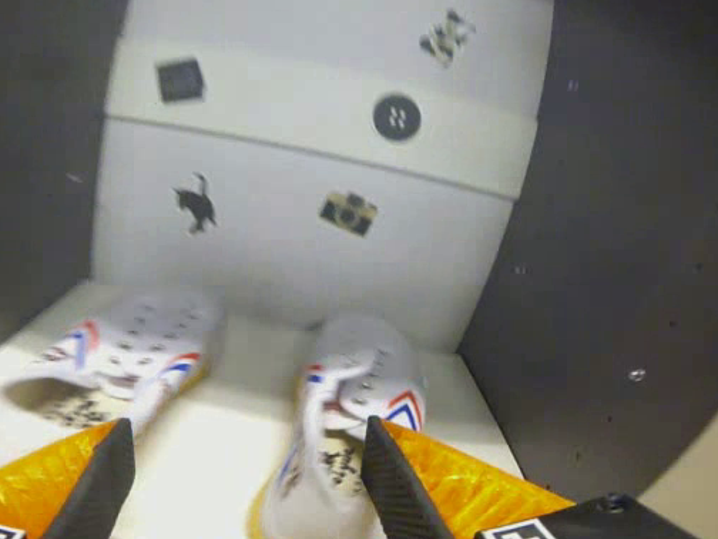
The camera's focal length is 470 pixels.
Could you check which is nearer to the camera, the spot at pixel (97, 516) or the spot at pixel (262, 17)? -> The spot at pixel (97, 516).
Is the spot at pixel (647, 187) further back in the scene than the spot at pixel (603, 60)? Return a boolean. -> False
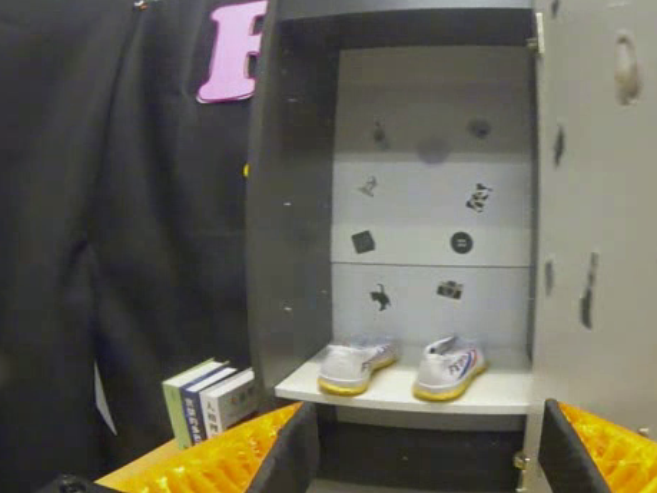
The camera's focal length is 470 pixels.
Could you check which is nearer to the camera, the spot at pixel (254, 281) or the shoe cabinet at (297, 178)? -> The spot at pixel (254, 281).
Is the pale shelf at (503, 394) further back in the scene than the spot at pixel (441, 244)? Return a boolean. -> False
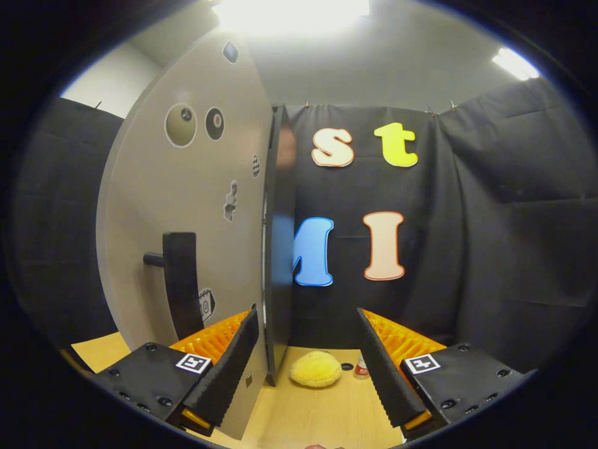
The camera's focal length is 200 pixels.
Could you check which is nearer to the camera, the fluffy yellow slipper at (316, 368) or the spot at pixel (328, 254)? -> The fluffy yellow slipper at (316, 368).
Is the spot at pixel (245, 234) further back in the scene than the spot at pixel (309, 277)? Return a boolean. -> False
